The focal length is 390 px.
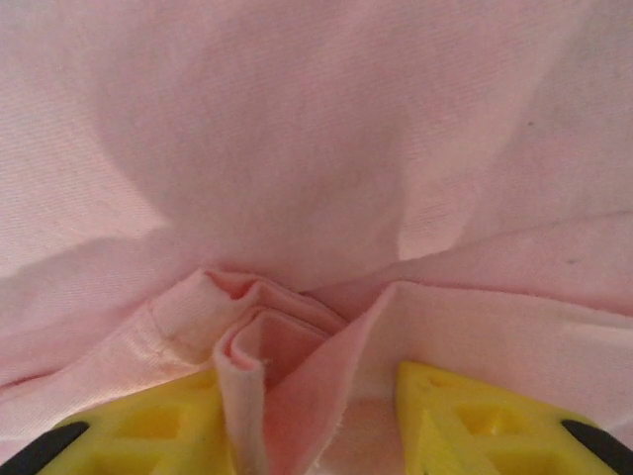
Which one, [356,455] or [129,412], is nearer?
[129,412]

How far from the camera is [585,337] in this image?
0.088m

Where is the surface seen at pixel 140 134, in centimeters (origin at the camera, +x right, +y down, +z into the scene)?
(-3.6, -2.0, 7.6)

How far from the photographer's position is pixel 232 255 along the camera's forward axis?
0.088m

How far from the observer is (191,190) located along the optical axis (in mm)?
81

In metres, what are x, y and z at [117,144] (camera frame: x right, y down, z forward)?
(-0.041, -0.018, 0.077)

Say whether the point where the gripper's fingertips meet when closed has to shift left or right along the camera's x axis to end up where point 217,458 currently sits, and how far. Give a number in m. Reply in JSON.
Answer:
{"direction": "left", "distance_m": 0.019}

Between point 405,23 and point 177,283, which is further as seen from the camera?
point 177,283

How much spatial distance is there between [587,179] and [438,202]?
0.096 feet

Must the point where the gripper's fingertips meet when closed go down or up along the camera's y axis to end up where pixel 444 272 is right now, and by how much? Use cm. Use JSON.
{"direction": "up", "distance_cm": 2.6}

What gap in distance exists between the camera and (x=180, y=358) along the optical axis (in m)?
0.090

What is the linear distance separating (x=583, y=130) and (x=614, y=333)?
0.048 meters

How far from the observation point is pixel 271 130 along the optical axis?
0.077 meters

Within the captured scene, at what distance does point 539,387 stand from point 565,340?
0.042 feet

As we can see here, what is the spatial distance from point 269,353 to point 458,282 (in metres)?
0.048

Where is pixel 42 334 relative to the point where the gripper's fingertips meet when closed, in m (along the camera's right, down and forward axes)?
(-0.073, -0.009, 0.006)

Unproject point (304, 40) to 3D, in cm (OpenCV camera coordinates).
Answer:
(-0.3, -3.5, 7.0)

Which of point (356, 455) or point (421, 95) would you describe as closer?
point (421, 95)

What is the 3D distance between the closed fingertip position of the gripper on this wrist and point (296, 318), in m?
0.016

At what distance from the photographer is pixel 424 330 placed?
0.296ft

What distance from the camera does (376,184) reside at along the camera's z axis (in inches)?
3.07

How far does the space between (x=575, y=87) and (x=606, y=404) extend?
0.073 metres

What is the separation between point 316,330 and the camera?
0.310 ft

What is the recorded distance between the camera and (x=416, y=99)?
0.073 meters
